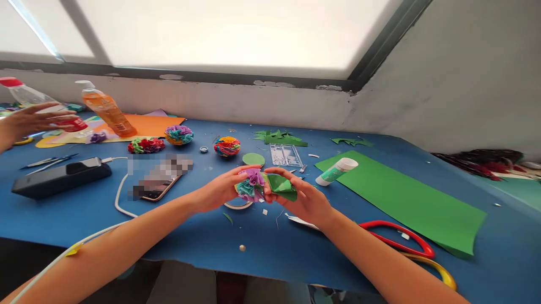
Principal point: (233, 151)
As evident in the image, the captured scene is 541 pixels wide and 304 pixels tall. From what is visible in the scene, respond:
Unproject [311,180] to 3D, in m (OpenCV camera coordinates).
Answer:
(0.206, 0.102, 0.354)

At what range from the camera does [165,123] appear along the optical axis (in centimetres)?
59.4

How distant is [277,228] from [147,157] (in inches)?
16.37

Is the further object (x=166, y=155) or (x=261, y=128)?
(x=261, y=128)

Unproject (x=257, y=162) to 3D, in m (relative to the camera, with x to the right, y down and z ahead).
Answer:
(0.068, 0.043, 0.376)

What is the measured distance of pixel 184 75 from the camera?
0.524 m

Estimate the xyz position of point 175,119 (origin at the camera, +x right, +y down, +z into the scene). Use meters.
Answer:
(-0.270, -0.192, 0.617)

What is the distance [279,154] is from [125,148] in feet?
1.666

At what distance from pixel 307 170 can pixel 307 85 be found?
16.20 inches

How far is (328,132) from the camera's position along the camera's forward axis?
1.983ft

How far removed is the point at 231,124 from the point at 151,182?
433 mm

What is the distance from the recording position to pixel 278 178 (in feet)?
0.655

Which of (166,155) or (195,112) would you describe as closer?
(166,155)

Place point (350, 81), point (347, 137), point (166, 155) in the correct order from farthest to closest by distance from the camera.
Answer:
point (347, 137)
point (350, 81)
point (166, 155)

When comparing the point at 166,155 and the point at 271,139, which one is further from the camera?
the point at 271,139

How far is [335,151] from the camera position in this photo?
469 millimetres

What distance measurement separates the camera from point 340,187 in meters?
0.343

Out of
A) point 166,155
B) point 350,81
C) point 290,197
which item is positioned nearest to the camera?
point 290,197

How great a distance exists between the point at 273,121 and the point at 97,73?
2.565ft

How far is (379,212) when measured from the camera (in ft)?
0.971

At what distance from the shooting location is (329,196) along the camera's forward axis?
32.2cm

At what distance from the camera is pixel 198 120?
0.633 meters

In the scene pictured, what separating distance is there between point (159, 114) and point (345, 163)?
2.461ft
